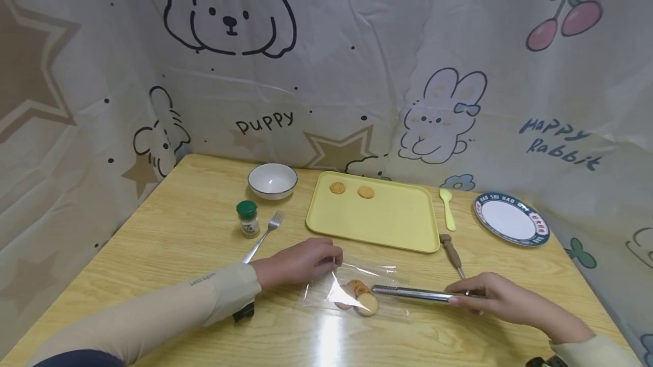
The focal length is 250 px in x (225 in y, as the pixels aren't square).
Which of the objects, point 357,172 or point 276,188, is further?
point 357,172

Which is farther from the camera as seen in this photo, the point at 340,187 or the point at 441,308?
the point at 340,187

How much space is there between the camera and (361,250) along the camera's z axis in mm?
536

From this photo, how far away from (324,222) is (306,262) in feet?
0.602

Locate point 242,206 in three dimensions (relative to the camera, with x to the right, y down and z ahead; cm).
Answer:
(-15.9, 4.7, 47.2)

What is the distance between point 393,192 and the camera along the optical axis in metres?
0.669

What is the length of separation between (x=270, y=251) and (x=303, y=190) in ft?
0.642

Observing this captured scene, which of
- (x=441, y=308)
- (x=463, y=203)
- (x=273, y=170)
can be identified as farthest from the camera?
(x=463, y=203)

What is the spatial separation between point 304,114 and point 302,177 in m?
0.194

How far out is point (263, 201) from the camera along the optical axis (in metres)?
0.605

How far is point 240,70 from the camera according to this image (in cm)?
50.0

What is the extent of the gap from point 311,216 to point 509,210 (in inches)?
20.58

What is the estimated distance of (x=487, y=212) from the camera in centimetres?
65.2

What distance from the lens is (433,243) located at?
561 mm

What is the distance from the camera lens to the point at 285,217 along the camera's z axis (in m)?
0.576

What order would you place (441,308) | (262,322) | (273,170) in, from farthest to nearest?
(273,170), (441,308), (262,322)

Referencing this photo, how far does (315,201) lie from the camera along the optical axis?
616 millimetres

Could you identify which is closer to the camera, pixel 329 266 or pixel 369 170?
pixel 329 266

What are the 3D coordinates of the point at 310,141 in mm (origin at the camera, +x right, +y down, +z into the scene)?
(-40, -119, 625)

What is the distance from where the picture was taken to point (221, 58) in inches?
19.14

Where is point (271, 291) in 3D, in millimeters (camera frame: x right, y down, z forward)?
(-100, 213, 451)

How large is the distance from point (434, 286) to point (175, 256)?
50.8 cm

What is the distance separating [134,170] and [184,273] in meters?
0.264
